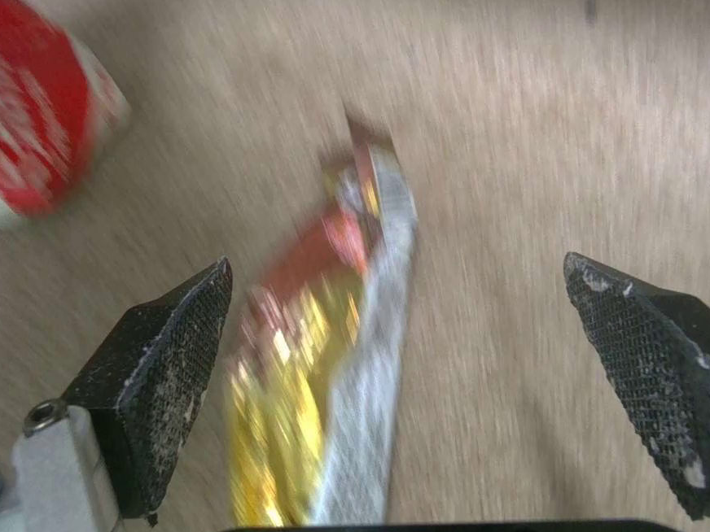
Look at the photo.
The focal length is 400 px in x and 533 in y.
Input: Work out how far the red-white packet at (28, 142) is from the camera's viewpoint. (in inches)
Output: It's 7.2 inches away.
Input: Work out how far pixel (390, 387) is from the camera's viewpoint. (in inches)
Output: It's 6.5 inches away.
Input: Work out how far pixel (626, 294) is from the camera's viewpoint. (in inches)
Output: It's 3.7 inches away.
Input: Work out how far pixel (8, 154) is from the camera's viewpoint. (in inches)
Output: It's 7.0 inches away.
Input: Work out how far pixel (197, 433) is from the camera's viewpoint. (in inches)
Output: It's 6.5 inches away.
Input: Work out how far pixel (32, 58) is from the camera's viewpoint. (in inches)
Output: It's 7.9 inches away.
